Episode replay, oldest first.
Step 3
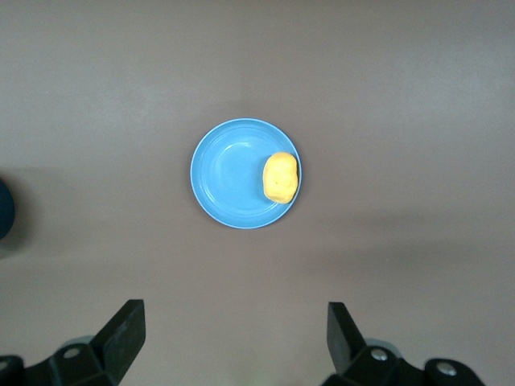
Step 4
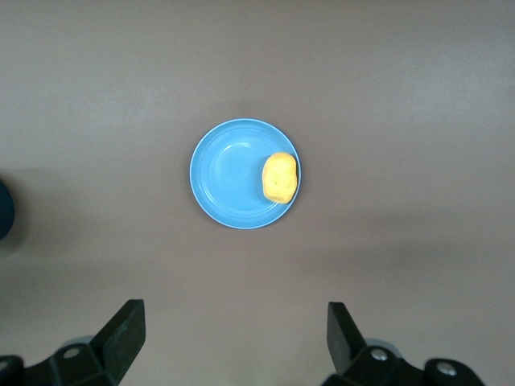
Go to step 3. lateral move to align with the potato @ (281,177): Right 53 millimeters.
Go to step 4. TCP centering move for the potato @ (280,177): Right 50 millimeters; up 45 millimeters.
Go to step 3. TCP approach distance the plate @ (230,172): 424 millimeters.
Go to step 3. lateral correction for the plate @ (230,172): Left.
